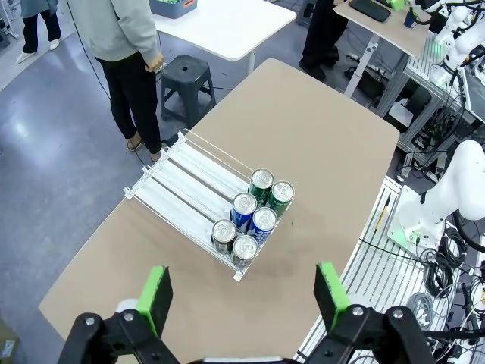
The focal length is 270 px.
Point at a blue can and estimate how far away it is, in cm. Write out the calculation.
Pixel: (245, 202)
Edge pixels: (232, 206), (251, 215)
Size in pixels = sqrt((251 - 232)^2 + (215 - 206)^2) = 21 px
Real size ≈ 4.5 cm
Distance from the camera = focal length * real size / size in pixels = 270 * 4.5 / 21 = 57.9 cm
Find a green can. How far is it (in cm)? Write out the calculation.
Pixel: (282, 193)
Edge pixels: (270, 192), (289, 203)
Size in pixels = sqrt((289 - 270)^2 + (203 - 192)^2) = 22 px
Real size ≈ 5.0 cm
Distance from the camera = focal length * real size / size in pixels = 270 * 5.0 / 22 = 61.4 cm
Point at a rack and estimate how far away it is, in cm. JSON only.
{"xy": [191, 187], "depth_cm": 73.1}
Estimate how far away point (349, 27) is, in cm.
294.1
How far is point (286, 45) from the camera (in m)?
2.57
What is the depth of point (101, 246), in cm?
63.7
